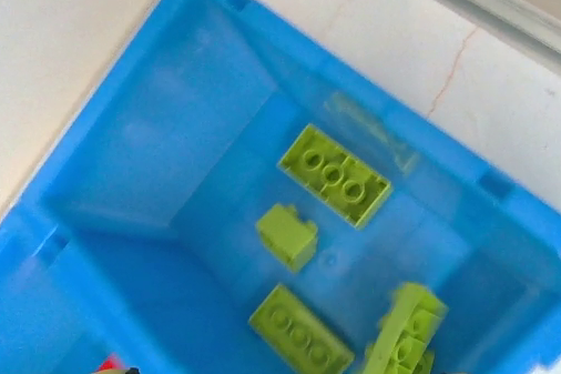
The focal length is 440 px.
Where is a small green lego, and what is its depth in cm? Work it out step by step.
Pixel: (288, 325)
Opposite edges: (283, 356), (319, 320)
Size in pixels = sqrt((319 - 283)^2 + (356 - 320)^2) = 51 px
Real size: about 3.1 cm
Distance = focal length * real size / size in pixels = 440 * 3.1 / 51 = 26.7 cm
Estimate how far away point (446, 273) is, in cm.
25.6
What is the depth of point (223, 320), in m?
0.26
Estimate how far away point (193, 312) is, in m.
0.24
